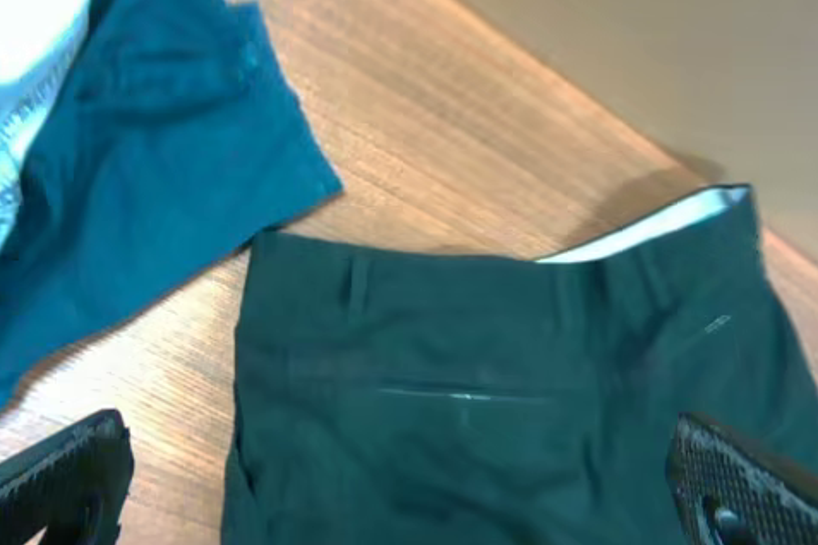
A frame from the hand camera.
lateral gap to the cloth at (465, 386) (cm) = 4.0 to the right
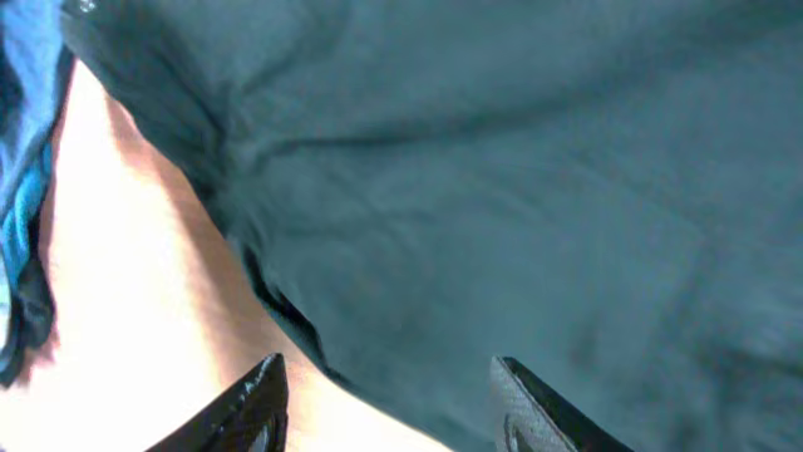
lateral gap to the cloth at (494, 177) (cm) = 4.3 to the right
